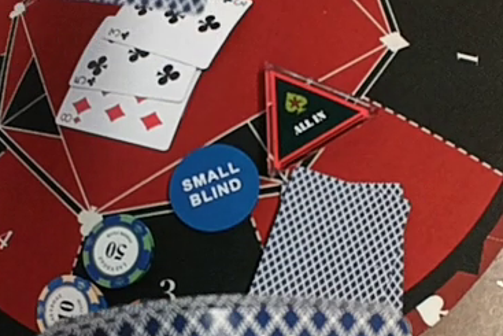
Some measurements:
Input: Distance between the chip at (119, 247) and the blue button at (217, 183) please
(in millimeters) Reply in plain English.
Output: The segment joining the chip at (119, 247) and the blue button at (217, 183) has a length of 61 millimeters.
